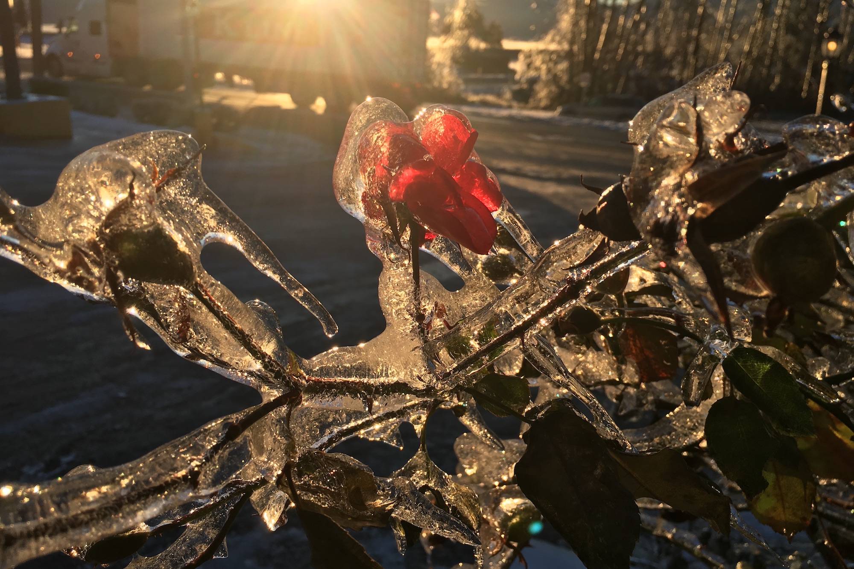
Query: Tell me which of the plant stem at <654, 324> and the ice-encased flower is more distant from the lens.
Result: The plant stem
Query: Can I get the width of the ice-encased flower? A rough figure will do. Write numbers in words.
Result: Five centimetres
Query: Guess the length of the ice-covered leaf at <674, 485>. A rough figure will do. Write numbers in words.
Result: Five centimetres
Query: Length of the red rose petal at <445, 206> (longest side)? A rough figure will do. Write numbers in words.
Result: Four centimetres
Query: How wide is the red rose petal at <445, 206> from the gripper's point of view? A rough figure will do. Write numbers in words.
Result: Two centimetres
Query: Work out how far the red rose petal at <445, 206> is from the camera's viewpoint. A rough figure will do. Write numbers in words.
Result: Thirty-six centimetres
